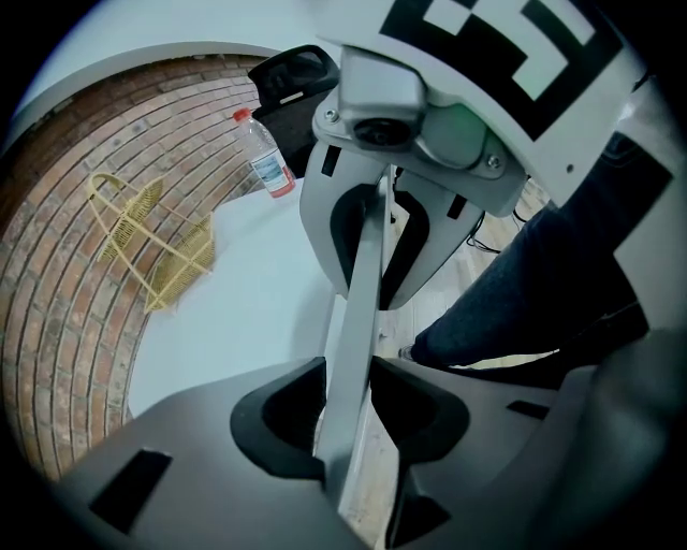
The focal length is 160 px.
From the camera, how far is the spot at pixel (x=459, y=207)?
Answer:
2.8 inches
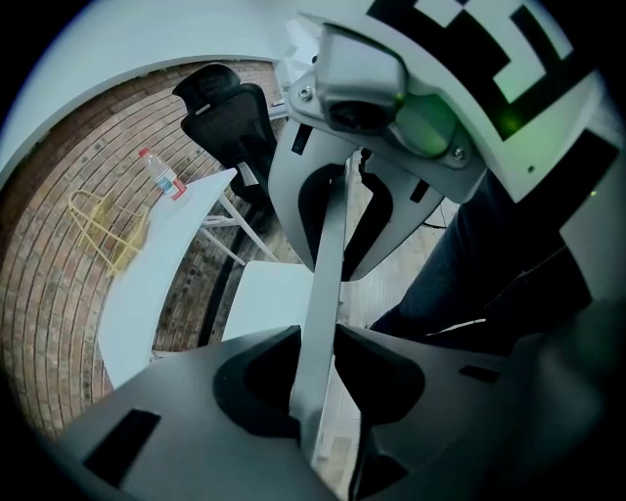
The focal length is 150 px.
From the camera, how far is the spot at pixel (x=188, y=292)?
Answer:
30.2 inches
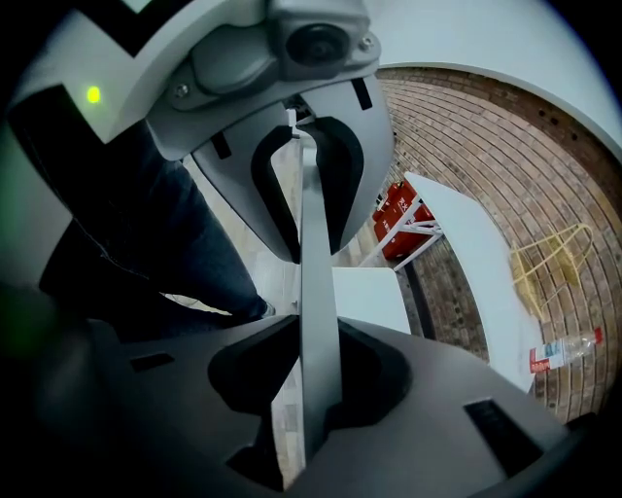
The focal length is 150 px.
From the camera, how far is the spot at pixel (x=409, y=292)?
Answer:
38.8 inches
